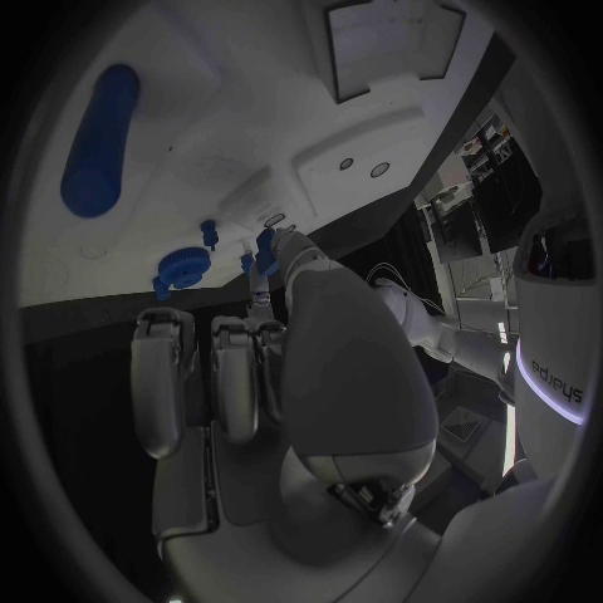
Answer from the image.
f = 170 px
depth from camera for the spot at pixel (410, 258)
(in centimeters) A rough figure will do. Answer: About 123 cm
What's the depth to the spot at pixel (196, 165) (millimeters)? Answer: About 77 mm
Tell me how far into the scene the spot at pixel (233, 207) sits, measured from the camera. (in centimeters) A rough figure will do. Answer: About 12 cm
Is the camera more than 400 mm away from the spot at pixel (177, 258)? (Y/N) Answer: N
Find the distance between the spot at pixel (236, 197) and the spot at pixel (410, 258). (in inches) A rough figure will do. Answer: About 60 in
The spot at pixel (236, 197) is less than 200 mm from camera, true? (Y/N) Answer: Y
